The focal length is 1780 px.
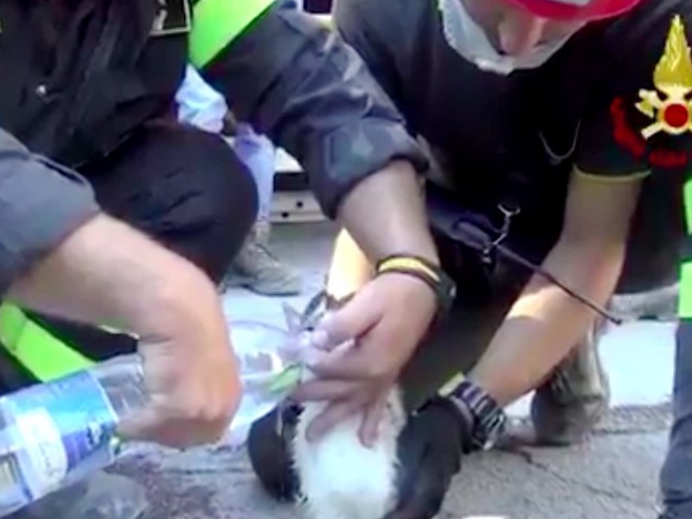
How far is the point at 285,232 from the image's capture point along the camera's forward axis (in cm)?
213

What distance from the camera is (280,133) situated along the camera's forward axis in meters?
1.09

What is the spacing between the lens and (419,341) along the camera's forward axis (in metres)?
0.96

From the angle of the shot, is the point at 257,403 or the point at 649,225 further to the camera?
the point at 649,225

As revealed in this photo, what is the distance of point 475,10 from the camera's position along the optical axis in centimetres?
100

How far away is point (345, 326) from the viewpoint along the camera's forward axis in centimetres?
90

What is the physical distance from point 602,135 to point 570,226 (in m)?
0.08

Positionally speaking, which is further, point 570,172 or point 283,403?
point 570,172

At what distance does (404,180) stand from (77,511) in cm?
30

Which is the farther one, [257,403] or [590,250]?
[590,250]

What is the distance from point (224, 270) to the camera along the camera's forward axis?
121cm

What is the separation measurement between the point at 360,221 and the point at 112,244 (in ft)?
0.90

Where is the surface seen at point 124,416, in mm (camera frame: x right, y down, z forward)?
(-101, 72, 813)

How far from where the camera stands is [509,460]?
1.30 meters

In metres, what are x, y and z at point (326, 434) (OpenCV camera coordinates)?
(-0.01, 0.09, 0.91)

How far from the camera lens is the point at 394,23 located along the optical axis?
1.14m

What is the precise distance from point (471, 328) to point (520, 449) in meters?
0.15

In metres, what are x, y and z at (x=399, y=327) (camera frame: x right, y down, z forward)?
(0.03, 0.04, 0.92)

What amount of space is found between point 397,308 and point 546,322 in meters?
0.27

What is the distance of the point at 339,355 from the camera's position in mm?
896

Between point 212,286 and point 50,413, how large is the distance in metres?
0.12
